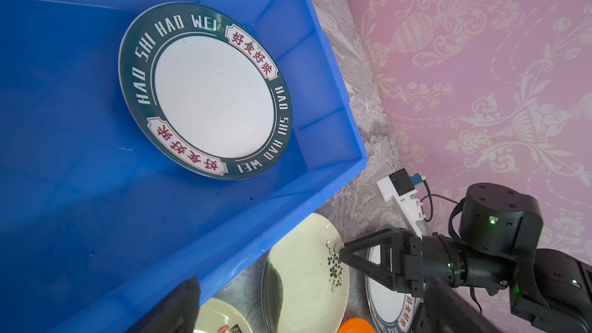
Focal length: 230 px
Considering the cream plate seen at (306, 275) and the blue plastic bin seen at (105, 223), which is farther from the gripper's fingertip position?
The cream plate.
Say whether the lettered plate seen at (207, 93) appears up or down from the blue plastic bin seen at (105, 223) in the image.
Up.
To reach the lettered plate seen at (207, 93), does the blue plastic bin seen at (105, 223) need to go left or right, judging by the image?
Right.
